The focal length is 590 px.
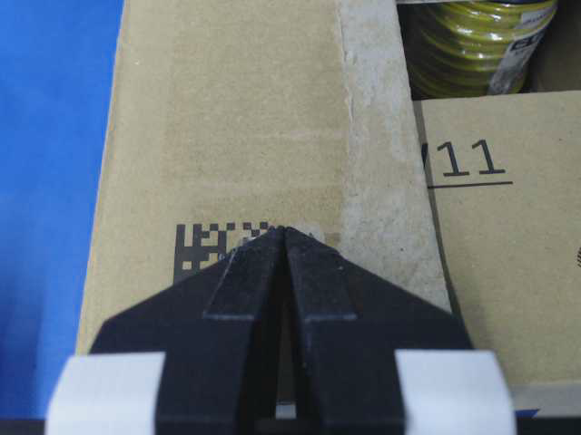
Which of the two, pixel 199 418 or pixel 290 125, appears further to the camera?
pixel 290 125

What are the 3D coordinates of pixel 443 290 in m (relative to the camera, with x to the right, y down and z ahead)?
(0.039, 0.016, 0.148)

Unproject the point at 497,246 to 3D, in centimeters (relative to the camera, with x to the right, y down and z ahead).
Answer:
(5.8, 0.6, 16.2)

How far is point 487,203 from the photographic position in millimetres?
167

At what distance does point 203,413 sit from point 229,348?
0.014 metres

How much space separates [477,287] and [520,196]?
3.3cm

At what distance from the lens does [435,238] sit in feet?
0.509

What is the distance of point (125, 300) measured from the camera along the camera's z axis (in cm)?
15.1

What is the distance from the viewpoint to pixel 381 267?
0.151 meters

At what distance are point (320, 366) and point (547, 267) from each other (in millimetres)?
101

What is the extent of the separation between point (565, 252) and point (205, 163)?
0.338ft

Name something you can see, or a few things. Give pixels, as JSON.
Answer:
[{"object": "yellow-green coil", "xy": [472, 45]}]

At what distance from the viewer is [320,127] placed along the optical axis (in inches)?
6.79

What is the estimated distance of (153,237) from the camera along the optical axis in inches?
6.24

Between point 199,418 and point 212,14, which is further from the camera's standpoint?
point 212,14

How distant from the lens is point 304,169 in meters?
0.166

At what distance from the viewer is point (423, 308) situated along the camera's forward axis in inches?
3.92

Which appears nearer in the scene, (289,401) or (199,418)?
(199,418)
